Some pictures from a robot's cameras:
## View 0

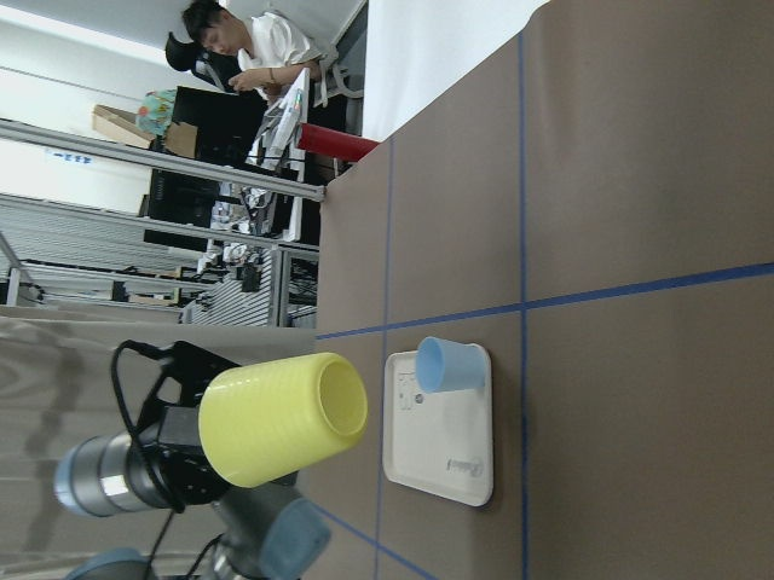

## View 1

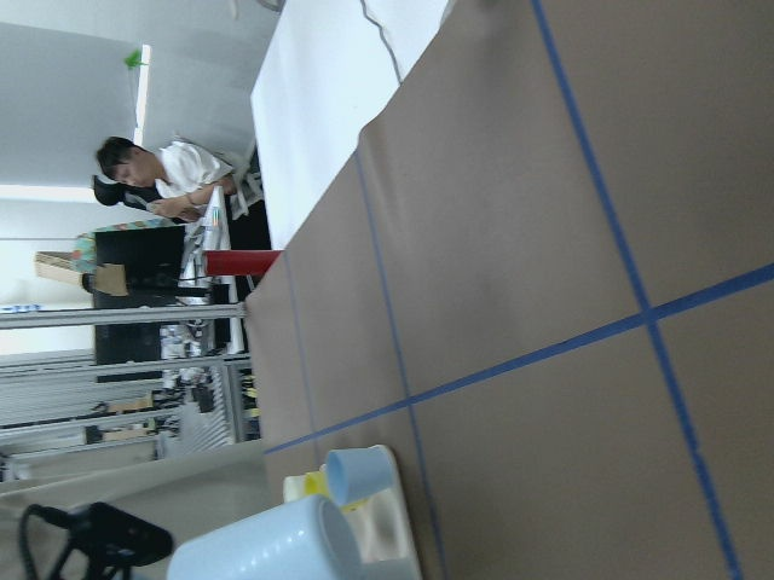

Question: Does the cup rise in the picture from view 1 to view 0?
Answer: Yes

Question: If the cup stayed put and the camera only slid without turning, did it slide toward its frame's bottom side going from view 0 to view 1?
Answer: No

